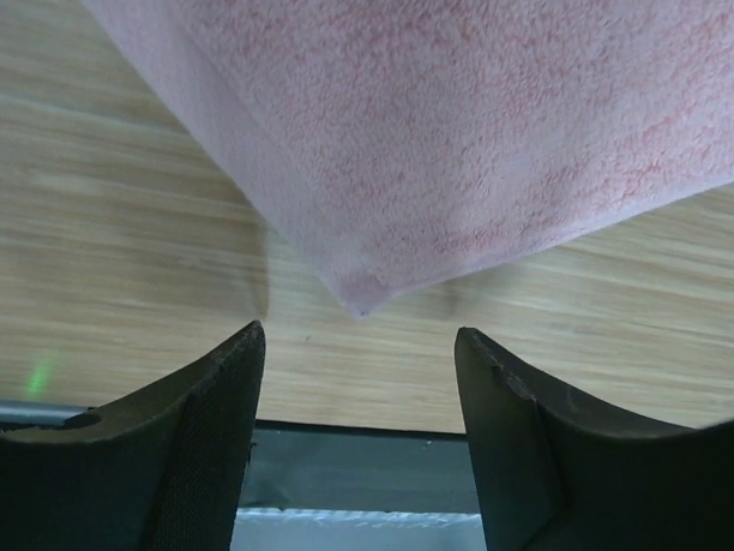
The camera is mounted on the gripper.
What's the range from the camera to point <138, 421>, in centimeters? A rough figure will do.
7 cm
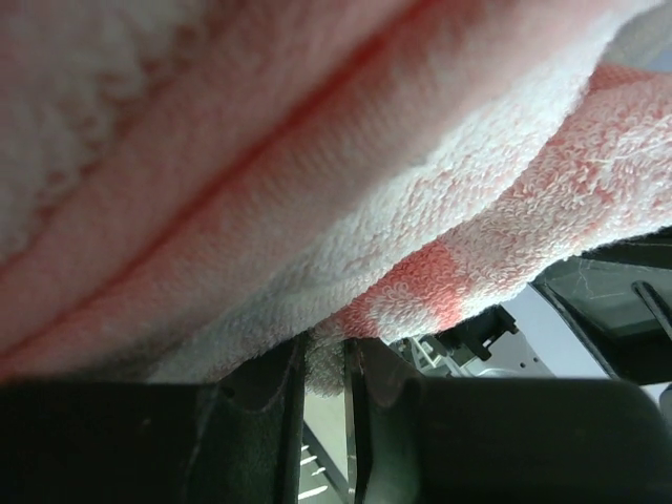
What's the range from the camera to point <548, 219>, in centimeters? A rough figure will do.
11 cm
